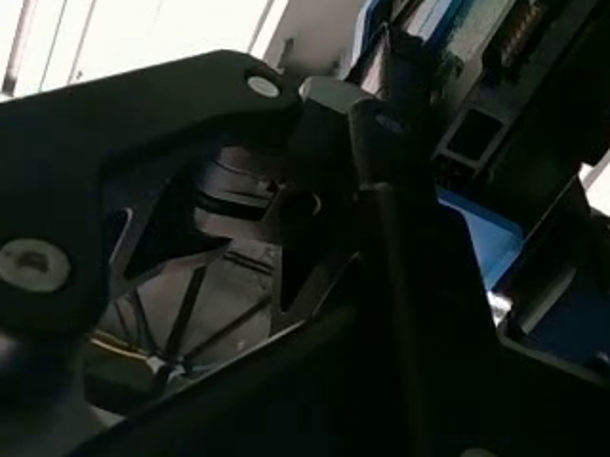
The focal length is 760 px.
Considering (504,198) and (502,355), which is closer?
(502,355)

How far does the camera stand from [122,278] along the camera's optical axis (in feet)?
0.325

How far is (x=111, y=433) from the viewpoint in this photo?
0.067 m

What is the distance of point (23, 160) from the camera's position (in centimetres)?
8.2

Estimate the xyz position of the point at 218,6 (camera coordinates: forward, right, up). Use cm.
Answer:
(49.4, -5.6, 14.5)

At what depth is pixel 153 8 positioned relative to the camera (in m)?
0.500

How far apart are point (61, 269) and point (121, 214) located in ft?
0.081

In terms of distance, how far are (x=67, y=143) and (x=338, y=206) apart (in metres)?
0.042

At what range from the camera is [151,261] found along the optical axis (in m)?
0.103

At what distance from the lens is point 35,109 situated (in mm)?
89

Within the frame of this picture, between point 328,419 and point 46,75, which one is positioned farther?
point 46,75

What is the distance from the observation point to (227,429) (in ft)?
0.227

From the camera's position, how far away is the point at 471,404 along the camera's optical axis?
72mm

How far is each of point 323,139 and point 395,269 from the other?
1.43 inches

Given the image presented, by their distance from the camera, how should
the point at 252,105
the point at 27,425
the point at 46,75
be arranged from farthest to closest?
the point at 46,75 → the point at 252,105 → the point at 27,425

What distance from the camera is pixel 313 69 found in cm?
50.0

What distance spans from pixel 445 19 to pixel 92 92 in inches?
2.82

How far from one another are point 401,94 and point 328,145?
0.074 feet

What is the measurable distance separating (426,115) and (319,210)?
2.8 centimetres

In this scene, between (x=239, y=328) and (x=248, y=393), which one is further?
(x=239, y=328)

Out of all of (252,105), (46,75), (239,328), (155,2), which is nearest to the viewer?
(252,105)

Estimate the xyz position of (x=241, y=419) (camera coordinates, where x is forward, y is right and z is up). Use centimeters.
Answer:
(7.0, -0.5, -1.7)

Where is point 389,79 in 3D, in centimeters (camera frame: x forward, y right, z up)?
(13.3, 1.5, 2.7)
